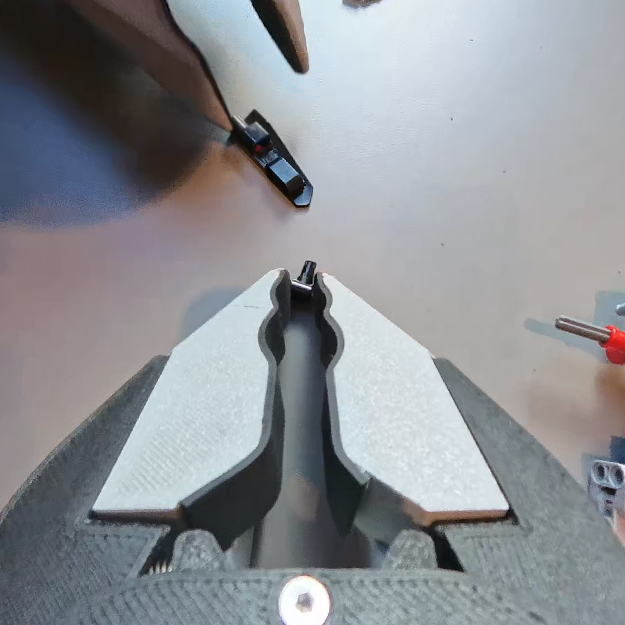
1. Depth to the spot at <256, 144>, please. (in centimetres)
16 cm
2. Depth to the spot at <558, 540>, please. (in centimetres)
6 cm
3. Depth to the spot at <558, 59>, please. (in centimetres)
18 cm
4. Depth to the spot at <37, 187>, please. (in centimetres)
16 cm
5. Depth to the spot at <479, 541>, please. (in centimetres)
6 cm
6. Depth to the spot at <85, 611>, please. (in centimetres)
5 cm
